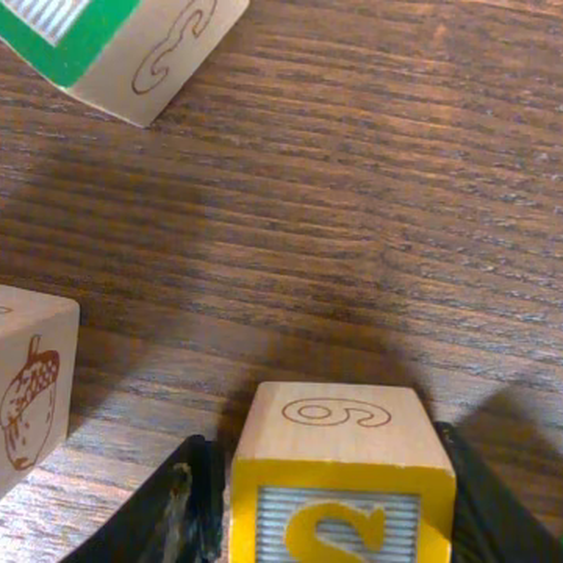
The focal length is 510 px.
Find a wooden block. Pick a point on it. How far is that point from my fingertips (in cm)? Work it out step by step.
Where the fingertips would meet: at (301, 462), depth: about 9.5 cm
Wooden block: at (344, 484), depth: about 6.7 cm
Ahead = object depth - fingertip depth = 6.7 - 9.5 = -2.8 cm
Right of the fingertips: about 0.6 cm
Down from the fingertips: about -0.7 cm
Straight-line distance = sqrt(ahead^2 + right^2 + down^2) = sqrt((-2.8)^2 + 0.6^2 + (-0.7)^2) = 2.9 cm
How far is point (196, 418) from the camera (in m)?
0.10
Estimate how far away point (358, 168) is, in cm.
9.4
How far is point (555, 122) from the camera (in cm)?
9.2
